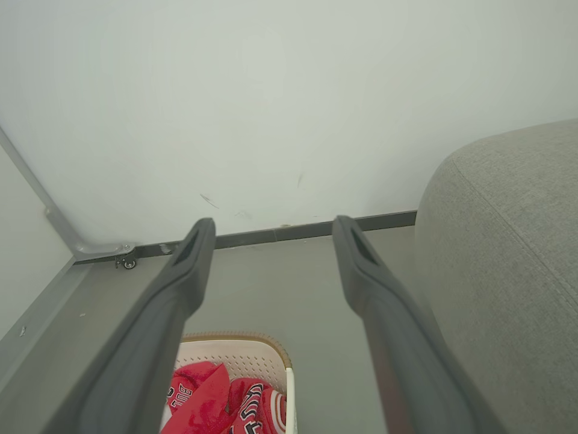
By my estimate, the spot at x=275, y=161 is 30.3 in from the camera.
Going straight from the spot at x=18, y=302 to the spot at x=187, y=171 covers 23.2 in.
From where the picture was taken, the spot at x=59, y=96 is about 27.2 in away.
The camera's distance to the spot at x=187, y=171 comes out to 31.2 in.
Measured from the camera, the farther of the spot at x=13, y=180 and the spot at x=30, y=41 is the spot at x=13, y=180.
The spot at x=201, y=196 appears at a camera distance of 32.9 in.
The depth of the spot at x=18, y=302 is 28.1 in.
